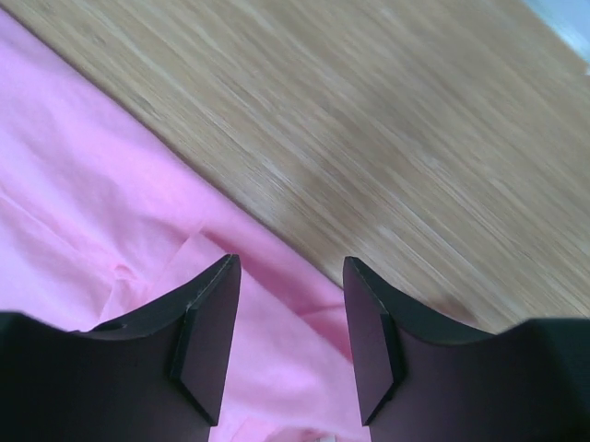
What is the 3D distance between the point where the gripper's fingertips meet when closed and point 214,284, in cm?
4.8

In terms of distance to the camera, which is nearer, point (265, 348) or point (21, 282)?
point (265, 348)

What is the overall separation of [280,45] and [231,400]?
0.701ft

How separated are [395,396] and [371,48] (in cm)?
20.1

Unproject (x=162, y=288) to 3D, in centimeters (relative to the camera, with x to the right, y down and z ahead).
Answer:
(-8.0, 4.1, 21.5)

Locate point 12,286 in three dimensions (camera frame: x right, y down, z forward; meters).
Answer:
(-0.192, 0.045, 0.241)

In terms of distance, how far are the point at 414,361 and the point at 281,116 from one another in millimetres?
186

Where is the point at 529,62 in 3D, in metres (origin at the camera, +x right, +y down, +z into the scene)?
(0.139, -0.095, 0.213)

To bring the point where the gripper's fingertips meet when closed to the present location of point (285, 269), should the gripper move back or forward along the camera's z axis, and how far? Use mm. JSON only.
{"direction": "forward", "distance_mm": 81}

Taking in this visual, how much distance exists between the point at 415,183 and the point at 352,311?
125mm

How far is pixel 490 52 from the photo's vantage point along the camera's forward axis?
21.4 cm

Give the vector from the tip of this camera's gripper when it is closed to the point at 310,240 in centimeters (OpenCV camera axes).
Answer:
(1.2, -0.5, 8.1)

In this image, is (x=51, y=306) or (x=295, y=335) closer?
(x=295, y=335)

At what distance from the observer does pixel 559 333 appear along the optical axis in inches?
1.32

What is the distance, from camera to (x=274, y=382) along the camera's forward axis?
0.205 m

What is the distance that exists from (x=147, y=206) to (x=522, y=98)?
0.792 ft

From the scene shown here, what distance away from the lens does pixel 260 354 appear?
0.677 feet

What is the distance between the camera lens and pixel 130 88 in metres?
0.224

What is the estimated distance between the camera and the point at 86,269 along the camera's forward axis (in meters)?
0.237

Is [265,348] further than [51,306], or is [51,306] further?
[51,306]

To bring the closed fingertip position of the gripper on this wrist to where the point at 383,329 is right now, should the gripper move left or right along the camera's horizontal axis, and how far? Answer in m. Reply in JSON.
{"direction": "right", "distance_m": 0.022}

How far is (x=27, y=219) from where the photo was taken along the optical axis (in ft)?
0.772

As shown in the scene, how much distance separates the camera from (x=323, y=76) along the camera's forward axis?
219mm

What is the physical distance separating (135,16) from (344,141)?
0.491 ft

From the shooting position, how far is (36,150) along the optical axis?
22.9 cm
